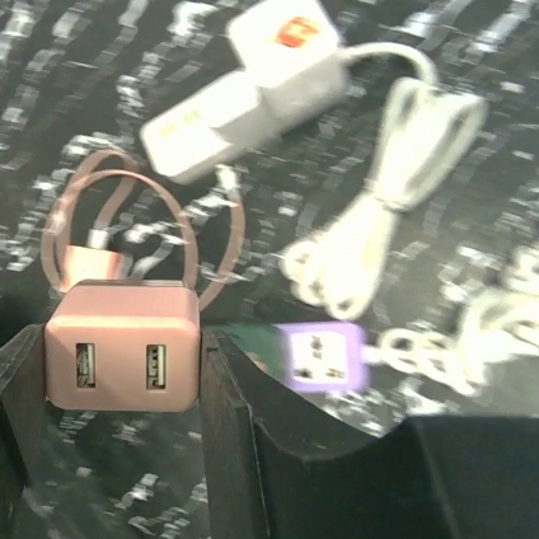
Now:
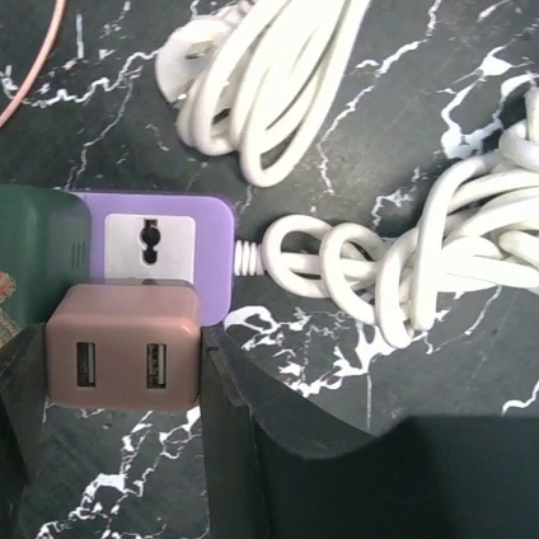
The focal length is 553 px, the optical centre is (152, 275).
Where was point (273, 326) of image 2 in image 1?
[359, 398]
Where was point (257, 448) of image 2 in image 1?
on the gripper
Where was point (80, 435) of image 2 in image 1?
hidden
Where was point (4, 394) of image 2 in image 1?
on the gripper
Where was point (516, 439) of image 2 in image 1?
on the gripper
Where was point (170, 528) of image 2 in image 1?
hidden
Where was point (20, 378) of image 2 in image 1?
on the gripper
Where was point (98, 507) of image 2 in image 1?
hidden
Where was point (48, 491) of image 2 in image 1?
hidden
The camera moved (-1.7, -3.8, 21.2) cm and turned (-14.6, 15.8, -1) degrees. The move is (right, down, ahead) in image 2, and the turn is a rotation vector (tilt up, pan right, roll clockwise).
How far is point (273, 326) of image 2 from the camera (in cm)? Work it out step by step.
In image 1: (359, 398)
Lens distortion: small
Without the rotation = (359, 398) rotated by (14.6, -15.8, 1) degrees = (194, 253)
Disparity in x = 194 - 273 = -79 px
Pixels from centre = 194 - 152 = 42 px
Depth = (focal length * move right - pixels from centre * move ahead) / disparity = (553 * (-1.7) - 42 * 21.2) / (-79) = (-940.1 - 890.4) / (-79) = -1830.5 / (-79) = 23.2 cm
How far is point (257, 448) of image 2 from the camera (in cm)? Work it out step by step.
In image 1: it moves with the camera, so can't triangulate
Estimated depth ≈ 7.3 cm
